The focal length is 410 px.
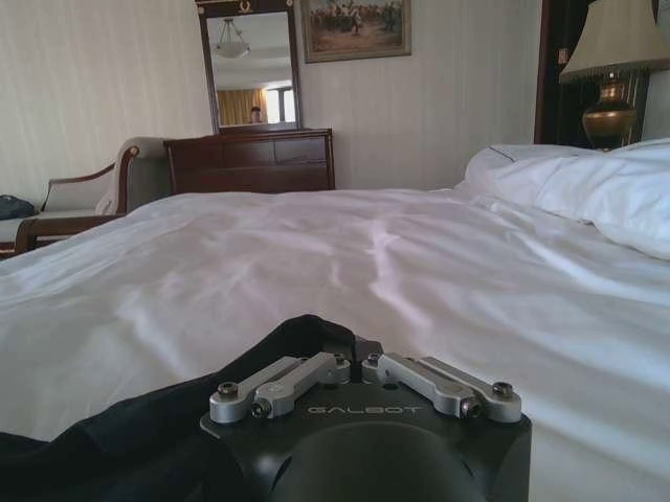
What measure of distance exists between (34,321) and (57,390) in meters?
0.128

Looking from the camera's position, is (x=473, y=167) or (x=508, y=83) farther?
(x=508, y=83)

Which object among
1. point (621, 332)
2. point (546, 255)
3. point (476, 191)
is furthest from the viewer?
point (476, 191)

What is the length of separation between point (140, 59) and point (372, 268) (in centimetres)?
327.9

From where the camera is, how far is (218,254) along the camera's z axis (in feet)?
2.120

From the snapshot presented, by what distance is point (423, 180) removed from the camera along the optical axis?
322.7cm

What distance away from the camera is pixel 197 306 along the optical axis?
418mm

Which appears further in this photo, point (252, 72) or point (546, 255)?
point (252, 72)

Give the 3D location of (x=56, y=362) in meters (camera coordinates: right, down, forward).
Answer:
(-0.224, 0.089, 0.332)

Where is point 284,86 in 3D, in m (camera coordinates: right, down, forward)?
(-0.343, -1.250, 3.045)

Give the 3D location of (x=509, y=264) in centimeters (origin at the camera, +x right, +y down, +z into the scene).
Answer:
(21.3, 1.2, 48.6)

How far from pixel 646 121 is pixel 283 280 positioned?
227.4 cm

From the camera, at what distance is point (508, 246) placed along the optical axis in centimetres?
54.4

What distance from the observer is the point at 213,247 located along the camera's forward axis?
68.9cm

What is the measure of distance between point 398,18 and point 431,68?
42.6cm

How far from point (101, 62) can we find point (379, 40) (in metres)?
2.087

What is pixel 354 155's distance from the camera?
319.6 centimetres

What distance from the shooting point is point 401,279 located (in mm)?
454

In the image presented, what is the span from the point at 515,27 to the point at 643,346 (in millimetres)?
3315

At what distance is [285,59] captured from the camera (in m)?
2.994

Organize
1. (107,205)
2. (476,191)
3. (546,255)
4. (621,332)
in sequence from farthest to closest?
(107,205) > (476,191) > (546,255) > (621,332)

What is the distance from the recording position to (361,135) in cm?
315.7
